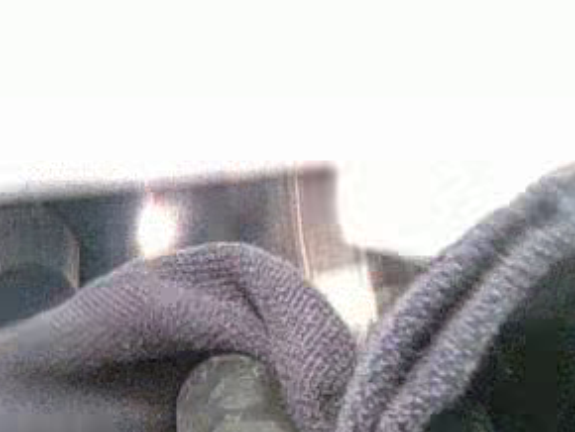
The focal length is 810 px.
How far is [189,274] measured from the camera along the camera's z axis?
0.101 meters

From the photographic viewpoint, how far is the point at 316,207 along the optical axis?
0.408 m

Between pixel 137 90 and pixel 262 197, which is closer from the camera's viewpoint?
pixel 137 90

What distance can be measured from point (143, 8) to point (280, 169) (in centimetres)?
13.2

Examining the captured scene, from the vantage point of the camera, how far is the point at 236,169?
0.356 meters

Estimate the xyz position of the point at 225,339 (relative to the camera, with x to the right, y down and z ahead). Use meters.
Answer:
(-0.007, 0.015, 0.095)

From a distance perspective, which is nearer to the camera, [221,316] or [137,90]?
[221,316]

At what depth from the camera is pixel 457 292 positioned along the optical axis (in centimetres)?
6.8

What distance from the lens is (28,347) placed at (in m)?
0.108

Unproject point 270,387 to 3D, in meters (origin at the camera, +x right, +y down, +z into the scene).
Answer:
(-0.002, 0.018, 0.081)

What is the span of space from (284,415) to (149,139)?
0.815ft

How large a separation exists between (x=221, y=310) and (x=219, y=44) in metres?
0.203

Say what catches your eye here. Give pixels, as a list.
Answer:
- dark garment [556, 339]

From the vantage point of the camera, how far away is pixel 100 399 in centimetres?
10.5

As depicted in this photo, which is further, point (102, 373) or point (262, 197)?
point (262, 197)

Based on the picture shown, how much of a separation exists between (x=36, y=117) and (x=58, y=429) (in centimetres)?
18.5

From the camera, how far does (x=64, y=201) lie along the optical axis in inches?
12.42

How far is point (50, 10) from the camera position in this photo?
0.237m
